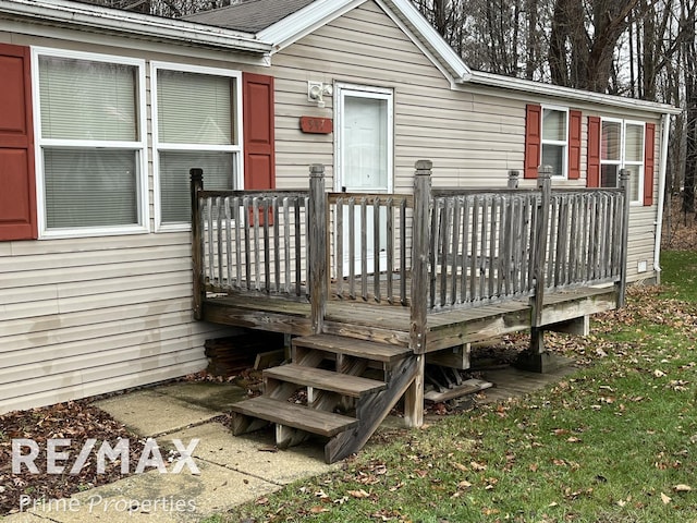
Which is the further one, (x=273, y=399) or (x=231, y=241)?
(x=231, y=241)

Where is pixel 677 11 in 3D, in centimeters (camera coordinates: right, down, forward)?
(1085, -823, 2480)

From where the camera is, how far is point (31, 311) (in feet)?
19.2

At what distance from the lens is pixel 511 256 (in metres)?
6.19

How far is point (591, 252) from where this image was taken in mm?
7086

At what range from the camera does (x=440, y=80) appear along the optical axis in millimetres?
9312

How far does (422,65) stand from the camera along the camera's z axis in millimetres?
9047

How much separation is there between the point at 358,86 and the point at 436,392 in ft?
12.0

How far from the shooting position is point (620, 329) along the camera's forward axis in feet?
30.9

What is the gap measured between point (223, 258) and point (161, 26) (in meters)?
2.18

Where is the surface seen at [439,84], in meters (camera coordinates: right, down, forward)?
(1.12, -2.19, 9.30)

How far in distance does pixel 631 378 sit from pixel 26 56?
5846 mm

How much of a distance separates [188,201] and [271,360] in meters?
1.67

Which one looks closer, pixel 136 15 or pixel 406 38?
pixel 136 15

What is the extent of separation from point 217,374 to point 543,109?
21.4 feet

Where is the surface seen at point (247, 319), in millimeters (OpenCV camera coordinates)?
(-890, 515, 6648)

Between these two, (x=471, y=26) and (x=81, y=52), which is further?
(x=471, y=26)

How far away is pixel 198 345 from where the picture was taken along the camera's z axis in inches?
280

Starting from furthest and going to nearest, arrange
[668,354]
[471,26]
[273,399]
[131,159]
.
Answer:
[471,26], [668,354], [131,159], [273,399]

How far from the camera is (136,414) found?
588 cm

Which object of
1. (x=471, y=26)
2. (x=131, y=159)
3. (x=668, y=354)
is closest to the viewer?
(x=131, y=159)

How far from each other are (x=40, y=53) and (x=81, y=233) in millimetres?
1416

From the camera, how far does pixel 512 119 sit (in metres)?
10.5
